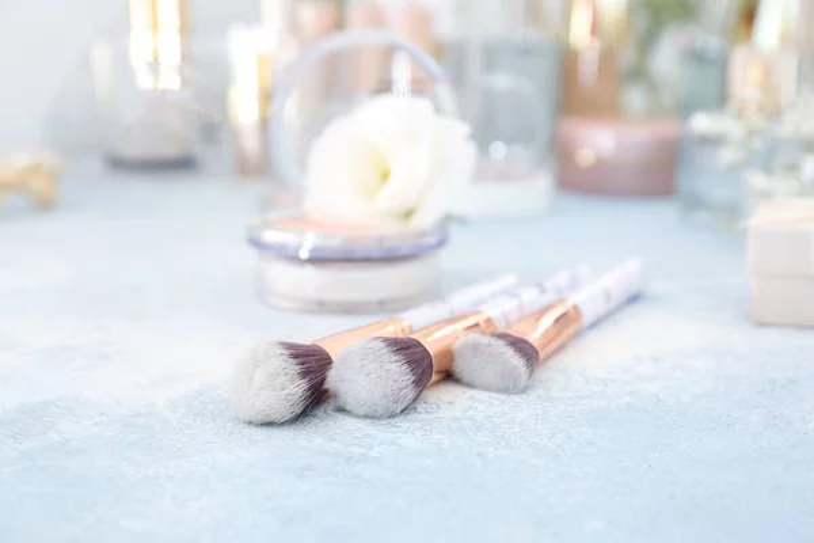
[INFO] depth at the white flower at (x=390, y=164) (cm): 60.1
[INFO] depth at the rose gold container (cm): 91.6
[INFO] depth at the round powder compact (cm): 59.8
[INFO] depth at the makeup brush at (x=308, y=364) (cm): 49.0
[INFO] depth at the spot at (x=604, y=132) (cm): 91.3
